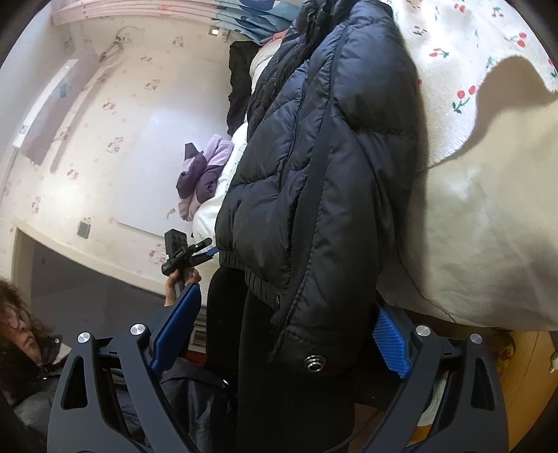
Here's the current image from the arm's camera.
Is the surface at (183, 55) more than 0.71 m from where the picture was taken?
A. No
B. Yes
B.
